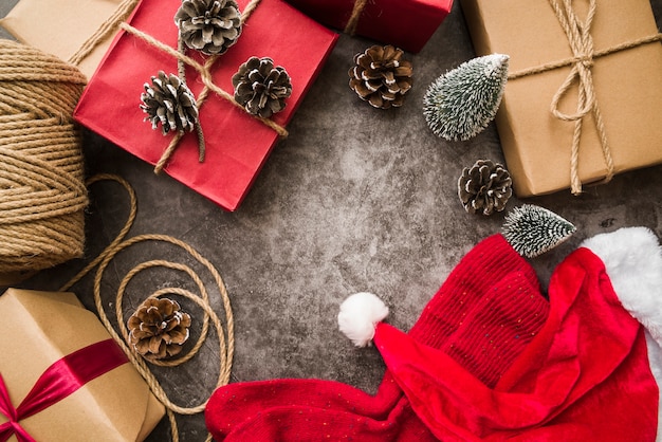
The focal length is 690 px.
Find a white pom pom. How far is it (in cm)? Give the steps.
Position in the image: (361, 317)
Edge pixels: (351, 341), (371, 293)
Size in pixels = sqrt((371 - 351)**2 + (341 - 293)**2) = 52 px
True size ~ 4.7 cm
Depth = focal length * true size / size in pixels = 690 * 4.7 / 52 = 62.4 cm
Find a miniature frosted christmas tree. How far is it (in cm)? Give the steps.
Position in the image: (466, 97)
Edge pixels: (433, 131), (507, 55)
Size in pixels = sqrt((507 - 433)**2 + (131 - 55)**2) = 106 px
True size ~ 9.2 cm
Depth = focal length * true size / size in pixels = 690 * 9.2 / 106 = 59.9 cm
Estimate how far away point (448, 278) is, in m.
0.633
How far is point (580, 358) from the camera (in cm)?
60.7
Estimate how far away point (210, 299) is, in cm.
64.8
